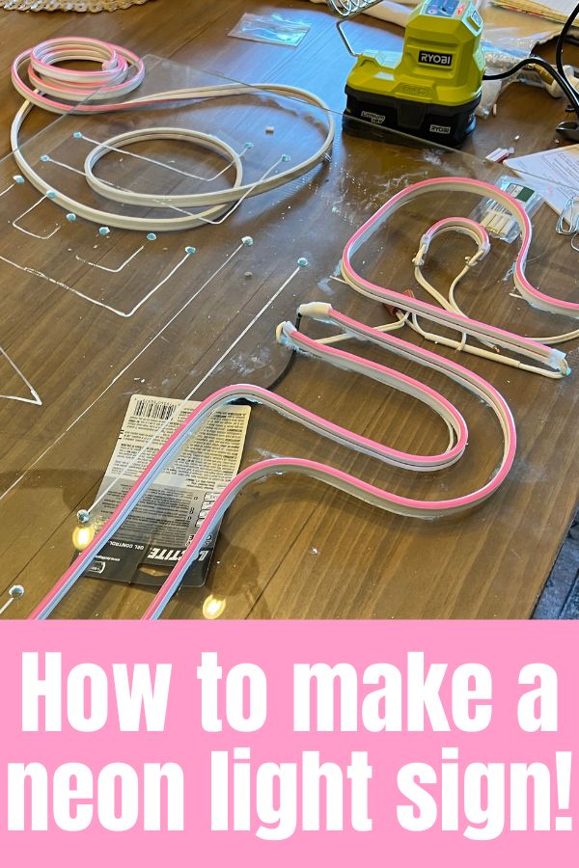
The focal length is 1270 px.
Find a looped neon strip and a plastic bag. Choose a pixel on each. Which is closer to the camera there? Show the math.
Looped neon strip: pixel (324, 431), depth ~ 99.4 cm
Plastic bag: pixel (270, 29), depth ~ 134.2 cm
Compare the depths: 99.4 < 134.2
Closer to the camera: looped neon strip
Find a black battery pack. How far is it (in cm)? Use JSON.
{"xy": [408, 118], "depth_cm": 118.5}
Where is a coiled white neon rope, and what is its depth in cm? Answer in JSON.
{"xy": [103, 98], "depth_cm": 125.5}
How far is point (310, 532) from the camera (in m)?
0.943
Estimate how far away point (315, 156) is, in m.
1.184
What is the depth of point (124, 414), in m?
1.015
